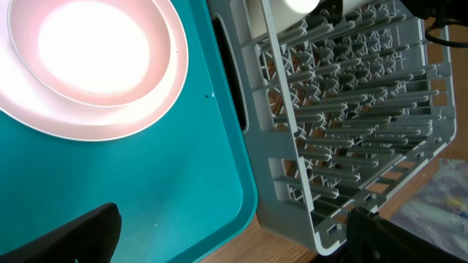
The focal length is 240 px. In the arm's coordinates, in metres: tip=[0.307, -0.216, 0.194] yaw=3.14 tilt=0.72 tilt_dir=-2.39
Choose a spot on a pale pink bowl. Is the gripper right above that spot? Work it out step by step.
Pale pink bowl: at (26, 28)
Spot straight below the gripper: (136, 163)
Error right in the picture ≈ -0.095 m
Error up in the picture ≈ 0.126 m
Picture right, in the arm's axes = (cos(yaw), sin(yaw)) = (cos(3.14), sin(3.14)) = (-1.000, 0.002)
Picture up, in the arm's axes = (-sin(yaw), cos(yaw)) = (-0.002, -1.000)
Move = error right × picture right + error up × picture up = -0.095 × (-1.000, 0.002) + 0.126 × (-0.002, -1.000) = (0.095, -0.126) m
Target = tip + move = (0.307, -0.216) + (0.095, -0.126) = (0.402, -0.342) m
Length of the move = √(0.095² + (-0.126)²) = 0.158 m
Lined up (within 0.02 m)? 0.158 ≥ 0.02, so no
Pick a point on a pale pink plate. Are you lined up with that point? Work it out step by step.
Pale pink plate: at (67, 119)
Spot straight below the gripper: (136, 163)
Error right in the picture ≈ -0.064 m
Error up in the picture ≈ 0.047 m
Picture right, in the arm's axes = (cos(yaw), sin(yaw)) = (cos(3.14), sin(3.14)) = (-1.000, 0.002)
Picture up, in the arm's axes = (-sin(yaw), cos(yaw)) = (-0.002, -1.000)
Move = error right × picture right + error up × picture up = -0.064 × (-1.000, 0.002) + 0.047 × (-0.002, -1.000) = (0.064, -0.047) m
Target = tip + move = (0.307, -0.216) + (0.064, -0.047) = (0.371, -0.263) m
Length of the move = √(0.064² + (-0.047)²) = 0.079 m
Lined up (within 0.02 m)? 0.079 ≥ 0.02, so no
